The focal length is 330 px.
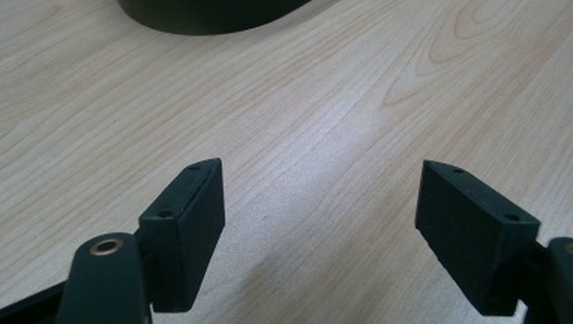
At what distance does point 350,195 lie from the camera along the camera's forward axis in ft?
0.451

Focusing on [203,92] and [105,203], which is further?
[203,92]

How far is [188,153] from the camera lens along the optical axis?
0.500 feet

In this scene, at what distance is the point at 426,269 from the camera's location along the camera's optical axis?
0.392 feet

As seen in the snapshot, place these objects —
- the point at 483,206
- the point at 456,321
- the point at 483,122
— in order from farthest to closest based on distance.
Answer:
the point at 483,122
the point at 456,321
the point at 483,206

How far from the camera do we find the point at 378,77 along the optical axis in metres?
0.177

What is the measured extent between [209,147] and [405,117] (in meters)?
0.097

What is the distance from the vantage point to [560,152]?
146 millimetres

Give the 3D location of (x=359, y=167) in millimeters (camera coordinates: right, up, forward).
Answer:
(32, -2, 145)

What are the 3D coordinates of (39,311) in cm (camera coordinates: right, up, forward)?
(-4.4, -2.7, 5.8)

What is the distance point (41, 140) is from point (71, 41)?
8.0 centimetres

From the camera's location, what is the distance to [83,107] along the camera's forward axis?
0.564 feet

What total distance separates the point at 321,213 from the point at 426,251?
0.042 m

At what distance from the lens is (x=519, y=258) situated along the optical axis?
6.6 cm

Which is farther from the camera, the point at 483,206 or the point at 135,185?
the point at 135,185

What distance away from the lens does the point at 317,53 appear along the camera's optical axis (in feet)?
0.625

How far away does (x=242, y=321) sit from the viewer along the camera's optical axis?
4.40 inches

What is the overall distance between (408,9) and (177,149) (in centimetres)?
17.1

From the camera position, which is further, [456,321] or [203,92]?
[203,92]

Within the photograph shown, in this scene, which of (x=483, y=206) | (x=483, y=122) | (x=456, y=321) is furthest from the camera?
(x=483, y=122)

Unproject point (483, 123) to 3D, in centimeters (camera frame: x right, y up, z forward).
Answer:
(9.6, 1.9, 15.6)
